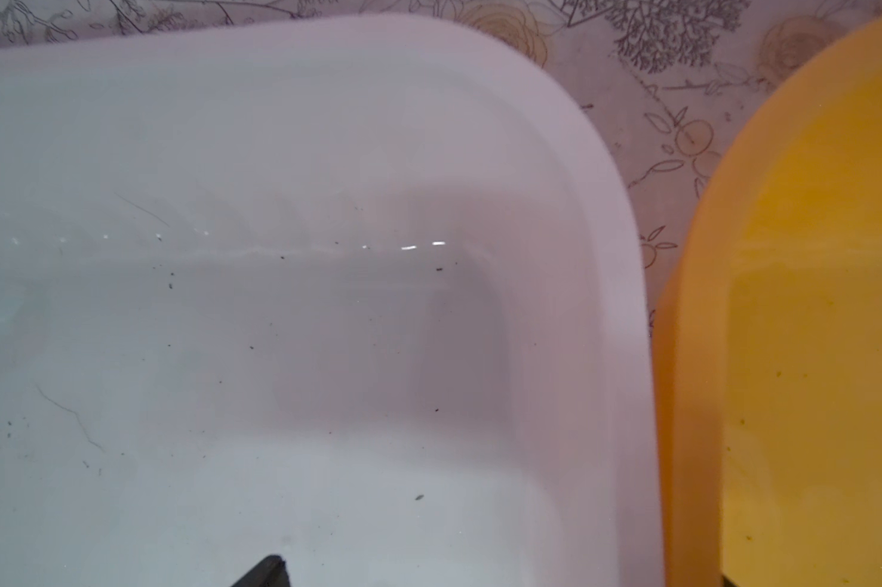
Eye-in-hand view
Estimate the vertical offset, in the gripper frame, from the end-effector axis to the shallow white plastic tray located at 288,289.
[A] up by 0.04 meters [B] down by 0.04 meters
[A]
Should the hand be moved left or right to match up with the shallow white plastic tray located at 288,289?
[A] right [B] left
[B]
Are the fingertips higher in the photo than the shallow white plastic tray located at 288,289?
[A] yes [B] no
[B]
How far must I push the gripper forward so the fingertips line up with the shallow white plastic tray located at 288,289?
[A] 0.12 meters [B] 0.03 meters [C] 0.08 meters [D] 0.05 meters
[C]
